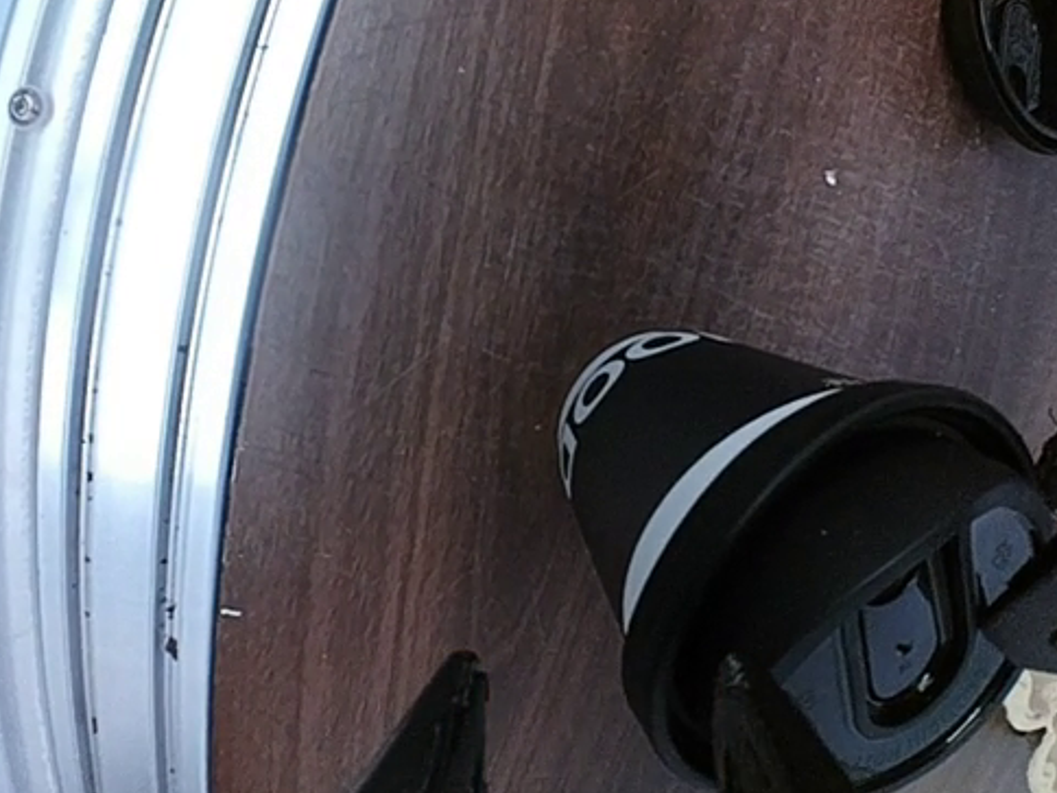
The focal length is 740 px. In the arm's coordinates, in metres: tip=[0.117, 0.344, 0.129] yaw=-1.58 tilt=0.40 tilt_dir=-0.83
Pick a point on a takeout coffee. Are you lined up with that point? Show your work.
Takeout coffee: at (710, 453)
Where the gripper would land: (473, 434)
Offset right in the picture ≈ 0.026 m
Offset up in the picture ≈ 0.024 m (as if seen from straight overhead; perspective puts the point's pixel below the landing spot)
Picture right, in the arm's axes = (cos(yaw), sin(yaw)) = (cos(-1.58), sin(-1.58)) = (-0.009, -1.000)
Picture up, in the arm's axes = (-sin(yaw), cos(yaw)) = (1.000, -0.009)
Move = offset right * picture right + offset up * picture up = 0.026 * (-0.009, -1.000) + 0.024 * (1.000, -0.009) = (0.024, -0.026) m
Goal = tip + move = (0.117, 0.344) + (0.024, -0.026) = (0.141, 0.318) m
Distance to move = sqrt(0.024^2 + (-0.026)^2) = 0.035 m
Lined up (within 0.02 m)? 0.035 >= 0.02, so no
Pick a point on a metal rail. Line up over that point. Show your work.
Metal rail: at (121, 322)
Where the gripper would land: (473, 434)
Offset right in the picture ≈ -0.096 m
Offset up in the picture ≈ 0.038 m
Picture right, in the arm's axes = (cos(yaw), sin(yaw)) = (cos(-1.58), sin(-1.58)) = (-0.009, -1.000)
Picture up, in the arm's axes = (-sin(yaw), cos(yaw)) = (1.000, -0.009)
Move = offset right * picture right + offset up * picture up = -0.096 * (-0.009, -1.000) + 0.038 * (1.000, -0.009) = (0.039, 0.096) m
Goal = tip + move = (0.117, 0.344) + (0.039, 0.096) = (0.156, 0.440) m
Distance to move = sqrt(0.039^2 + 0.096^2) = 0.104 m
Lined up to begin with (within 0.02 m)? 0.104 >= 0.02, so no
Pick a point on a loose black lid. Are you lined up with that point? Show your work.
Loose black lid: at (1031, 31)
Where the gripper would land: (473, 434)
Offset right in the picture ≈ 0.207 m
Offset up in the picture ≈ 0.129 m
Picture right, in the arm's axes = (cos(yaw), sin(yaw)) = (cos(-1.58), sin(-1.58)) = (-0.009, -1.000)
Picture up, in the arm's axes = (-sin(yaw), cos(yaw)) = (1.000, -0.009)
Move = offset right * picture right + offset up * picture up = 0.207 * (-0.009, -1.000) + 0.129 * (1.000, -0.009) = (0.127, -0.208) m
Goal = tip + move = (0.117, 0.344) + (0.127, -0.208) = (0.244, 0.136) m
Distance to move = sqrt(0.127^2 + (-0.208)^2) = 0.244 m
Lined up (within 0.02 m)? 0.244 >= 0.02, so no
